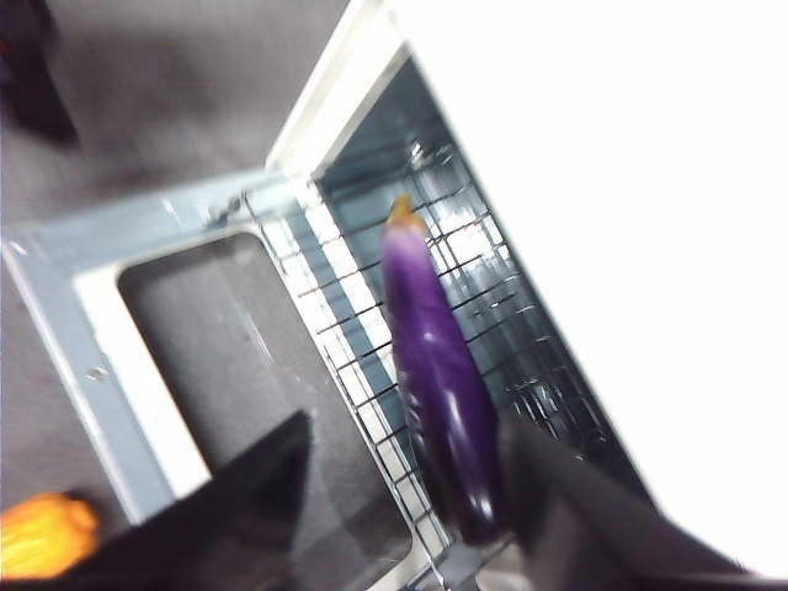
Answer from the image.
After a 240 millimeters push forward along its pointing axis, is the end effector still shy of the eggplant at x=445, y=387?
No.

What's the spacing between the jaw tips and the corn at x=43, y=531? No need to be exact.
218 millimeters.

sideways offset the eggplant at x=445, y=387 vs gripper
No need to be exact.
Right 19 millimeters.

